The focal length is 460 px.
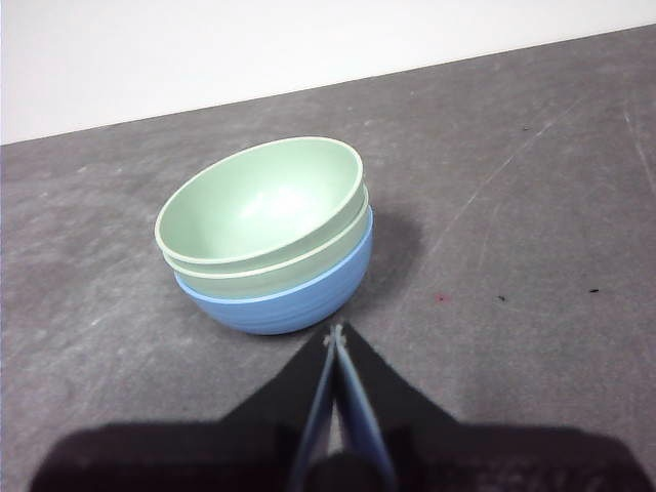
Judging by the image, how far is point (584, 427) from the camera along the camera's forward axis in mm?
214

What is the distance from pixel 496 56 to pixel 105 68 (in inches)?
24.96

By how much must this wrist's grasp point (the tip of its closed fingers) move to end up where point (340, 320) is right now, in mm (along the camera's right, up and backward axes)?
(3, -25, -173)

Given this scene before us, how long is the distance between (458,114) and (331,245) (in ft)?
1.152

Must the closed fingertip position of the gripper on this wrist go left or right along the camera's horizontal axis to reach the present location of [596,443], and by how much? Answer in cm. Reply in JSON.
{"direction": "right", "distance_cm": 3.1}

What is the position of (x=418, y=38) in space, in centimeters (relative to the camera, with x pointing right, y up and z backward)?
(12.4, 30.9, -69.5)

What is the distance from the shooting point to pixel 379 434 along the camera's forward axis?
0.075m

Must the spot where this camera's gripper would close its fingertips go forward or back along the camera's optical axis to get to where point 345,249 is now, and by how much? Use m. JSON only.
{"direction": "forward", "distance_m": 0.131}

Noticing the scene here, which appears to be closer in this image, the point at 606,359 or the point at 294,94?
the point at 606,359

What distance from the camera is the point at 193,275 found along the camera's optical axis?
0.255 m

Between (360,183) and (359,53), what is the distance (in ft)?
1.713

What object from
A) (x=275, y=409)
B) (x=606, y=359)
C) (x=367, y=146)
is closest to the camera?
(x=275, y=409)

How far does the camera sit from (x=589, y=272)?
0.290 m

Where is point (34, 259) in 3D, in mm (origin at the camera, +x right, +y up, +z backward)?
(-308, -16, -474)

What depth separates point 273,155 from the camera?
13.44 inches

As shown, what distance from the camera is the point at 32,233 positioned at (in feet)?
1.734

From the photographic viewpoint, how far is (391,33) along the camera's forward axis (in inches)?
27.39

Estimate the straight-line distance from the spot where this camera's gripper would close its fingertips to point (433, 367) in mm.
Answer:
144

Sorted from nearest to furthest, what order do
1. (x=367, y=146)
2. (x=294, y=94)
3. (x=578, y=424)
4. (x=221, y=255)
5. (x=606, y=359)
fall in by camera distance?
1. (x=578, y=424)
2. (x=606, y=359)
3. (x=221, y=255)
4. (x=367, y=146)
5. (x=294, y=94)

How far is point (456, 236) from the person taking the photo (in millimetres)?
351

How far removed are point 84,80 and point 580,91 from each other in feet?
2.525

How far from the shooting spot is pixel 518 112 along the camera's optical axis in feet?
1.659

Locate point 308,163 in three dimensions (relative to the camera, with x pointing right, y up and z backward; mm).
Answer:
(-20, 59, -335)

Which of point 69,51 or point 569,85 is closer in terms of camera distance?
point 569,85

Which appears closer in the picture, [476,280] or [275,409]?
[275,409]

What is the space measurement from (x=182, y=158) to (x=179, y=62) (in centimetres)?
23.6

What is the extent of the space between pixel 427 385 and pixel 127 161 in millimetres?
572
